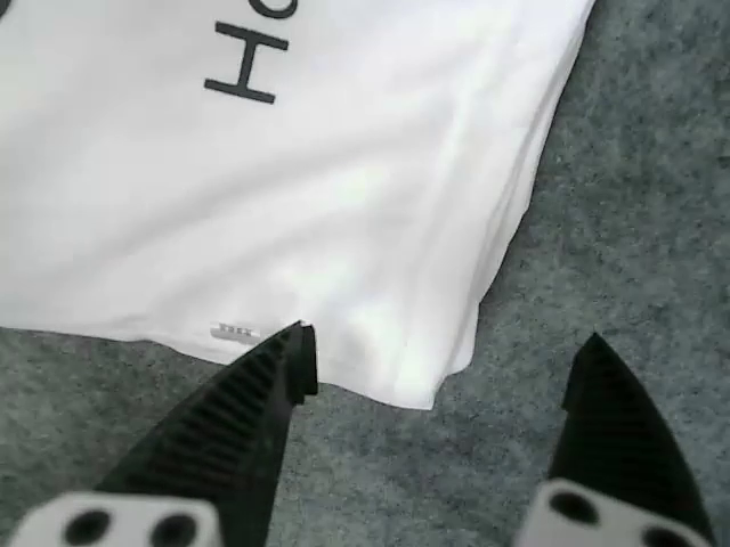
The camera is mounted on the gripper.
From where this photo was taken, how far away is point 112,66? 15.3 cm
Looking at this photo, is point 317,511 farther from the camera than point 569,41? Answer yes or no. yes
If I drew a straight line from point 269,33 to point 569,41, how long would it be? 8.2 cm
